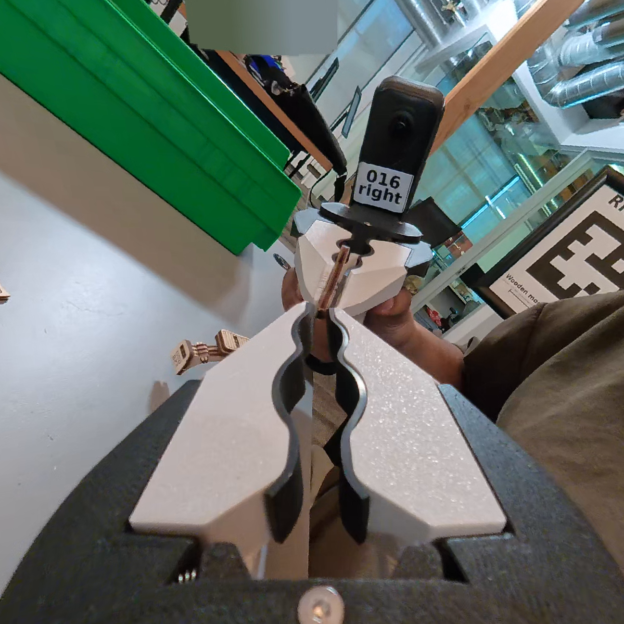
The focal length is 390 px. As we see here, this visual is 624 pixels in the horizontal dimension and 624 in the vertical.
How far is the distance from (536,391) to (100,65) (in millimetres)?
440

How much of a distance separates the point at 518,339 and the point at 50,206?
1.335 feet

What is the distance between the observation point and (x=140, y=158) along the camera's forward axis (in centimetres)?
38.1

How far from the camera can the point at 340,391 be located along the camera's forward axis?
0.105 meters

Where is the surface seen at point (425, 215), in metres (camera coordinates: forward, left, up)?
(2.409, -0.707, 0.570)

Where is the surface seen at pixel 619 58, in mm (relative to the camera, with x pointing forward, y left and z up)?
(2978, -2303, 1854)

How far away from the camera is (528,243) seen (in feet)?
2.415

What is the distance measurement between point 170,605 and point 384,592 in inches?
1.11

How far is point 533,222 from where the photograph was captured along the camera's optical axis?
399.3 centimetres

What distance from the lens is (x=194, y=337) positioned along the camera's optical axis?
279 mm

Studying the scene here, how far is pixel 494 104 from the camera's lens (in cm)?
509.6

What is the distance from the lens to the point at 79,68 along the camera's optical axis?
34.2cm

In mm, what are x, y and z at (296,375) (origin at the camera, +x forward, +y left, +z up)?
(102, 4, -18)

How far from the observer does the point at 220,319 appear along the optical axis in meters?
0.323

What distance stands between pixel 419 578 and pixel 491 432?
37 mm

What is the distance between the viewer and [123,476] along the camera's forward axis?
0.071m
